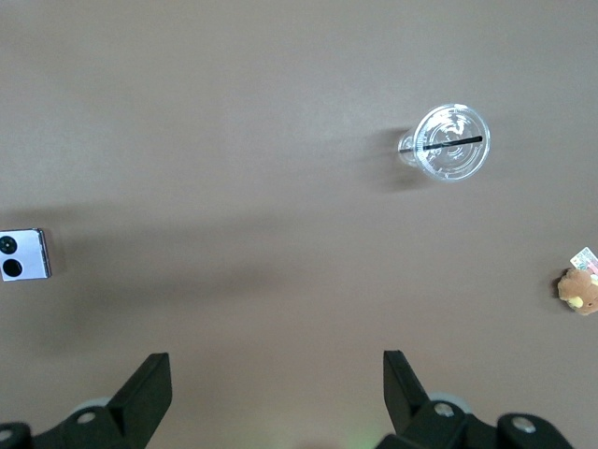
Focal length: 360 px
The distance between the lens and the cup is 0.46 metres.
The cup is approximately 0.10 metres in width.
